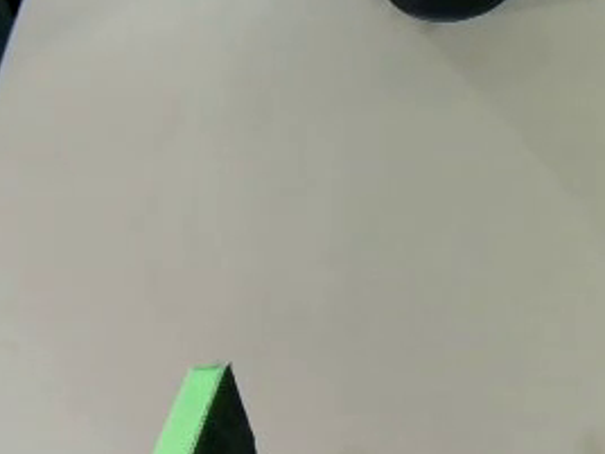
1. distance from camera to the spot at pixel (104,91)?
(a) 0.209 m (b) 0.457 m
b
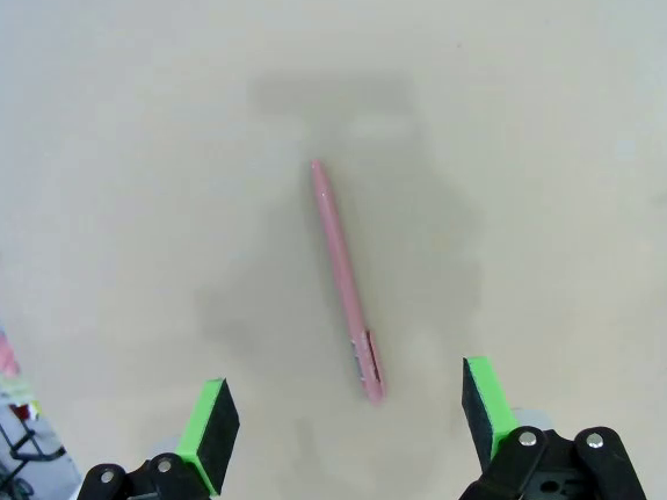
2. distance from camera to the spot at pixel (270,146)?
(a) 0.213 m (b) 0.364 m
a
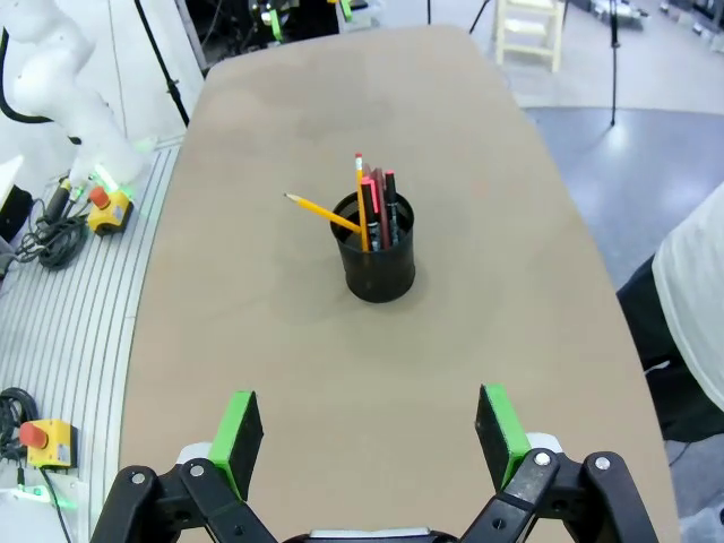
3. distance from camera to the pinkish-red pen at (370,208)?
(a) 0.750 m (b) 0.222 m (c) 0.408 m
c
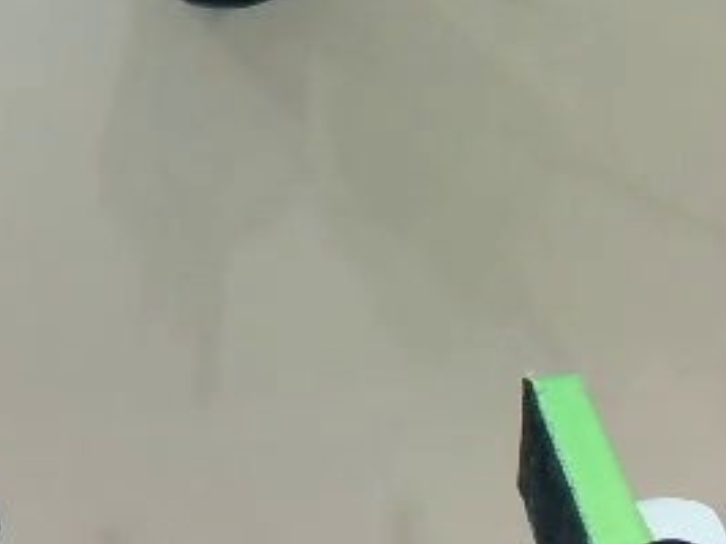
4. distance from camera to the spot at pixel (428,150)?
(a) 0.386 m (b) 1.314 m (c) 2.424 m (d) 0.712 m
a
